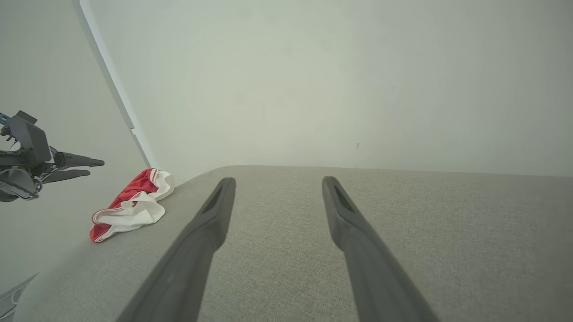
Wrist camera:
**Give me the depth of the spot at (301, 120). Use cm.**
Depth: 56.3 cm.

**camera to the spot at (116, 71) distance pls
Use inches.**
About 37.5 in from the camera.

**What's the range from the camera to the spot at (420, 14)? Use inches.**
That's 14.2 in.

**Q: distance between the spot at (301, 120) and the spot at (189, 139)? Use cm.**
About 51.1 cm.

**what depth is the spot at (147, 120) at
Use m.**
The camera is 0.991 m from the spot at (147, 120).

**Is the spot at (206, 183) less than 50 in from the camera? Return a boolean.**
True

